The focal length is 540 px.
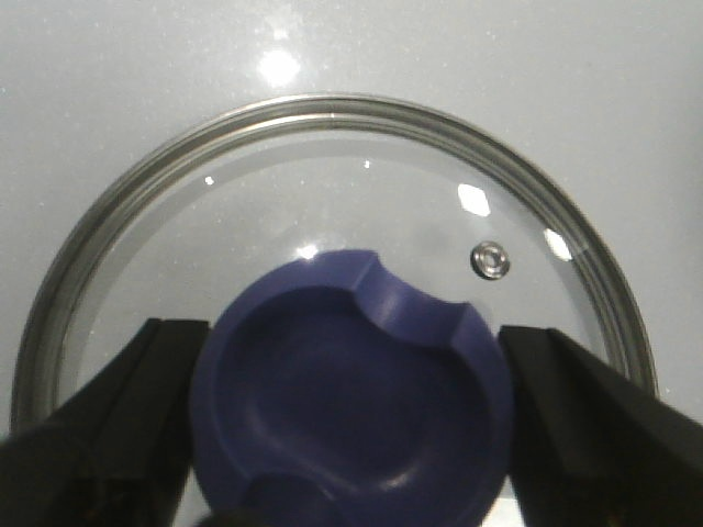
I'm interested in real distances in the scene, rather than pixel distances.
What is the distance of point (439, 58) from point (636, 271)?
0.294ft

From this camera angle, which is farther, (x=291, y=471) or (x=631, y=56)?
(x=631, y=56)

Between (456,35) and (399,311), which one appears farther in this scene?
(456,35)

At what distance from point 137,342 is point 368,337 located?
4.2cm

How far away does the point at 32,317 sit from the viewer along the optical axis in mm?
149

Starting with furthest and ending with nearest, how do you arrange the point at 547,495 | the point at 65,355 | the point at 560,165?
1. the point at 560,165
2. the point at 65,355
3. the point at 547,495

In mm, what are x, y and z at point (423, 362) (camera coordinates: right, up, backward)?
(12, -20, -89)

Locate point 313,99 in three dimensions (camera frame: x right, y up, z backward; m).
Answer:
(-0.011, 0.042, -0.161)

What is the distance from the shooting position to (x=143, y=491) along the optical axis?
0.246 ft

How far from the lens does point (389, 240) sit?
15.7 centimetres

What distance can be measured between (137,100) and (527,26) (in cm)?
12.6

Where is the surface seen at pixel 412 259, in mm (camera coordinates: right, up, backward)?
(17, -5, -156)

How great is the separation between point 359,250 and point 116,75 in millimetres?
115

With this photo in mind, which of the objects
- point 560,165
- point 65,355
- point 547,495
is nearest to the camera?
point 547,495

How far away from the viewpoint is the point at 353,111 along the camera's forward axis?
158 millimetres

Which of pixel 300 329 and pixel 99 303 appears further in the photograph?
pixel 99 303

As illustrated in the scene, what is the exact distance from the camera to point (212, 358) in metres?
0.09

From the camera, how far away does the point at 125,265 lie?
0.516 ft

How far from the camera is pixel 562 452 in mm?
81

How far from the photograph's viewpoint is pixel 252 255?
0.16 metres

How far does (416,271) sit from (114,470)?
100 mm

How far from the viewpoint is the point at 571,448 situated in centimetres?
8.2
